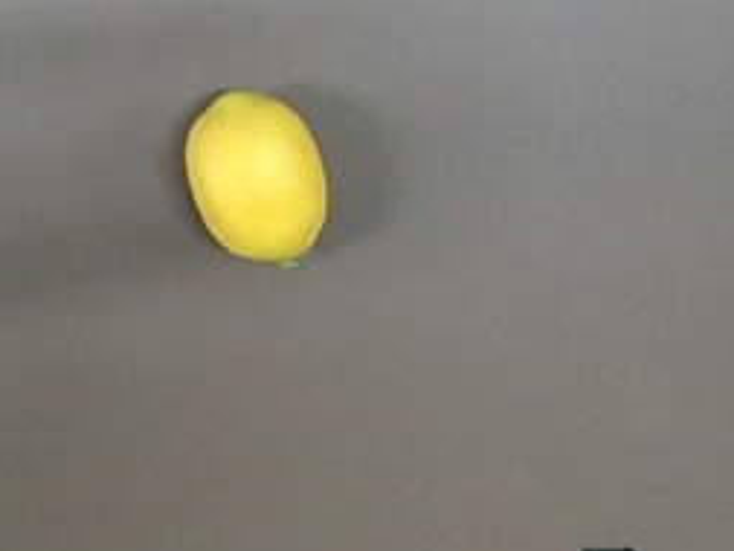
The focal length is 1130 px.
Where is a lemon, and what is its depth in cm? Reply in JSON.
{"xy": [253, 160], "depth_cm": 51.3}
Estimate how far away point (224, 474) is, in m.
0.605
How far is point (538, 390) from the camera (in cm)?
59.9
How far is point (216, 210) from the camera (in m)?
0.526
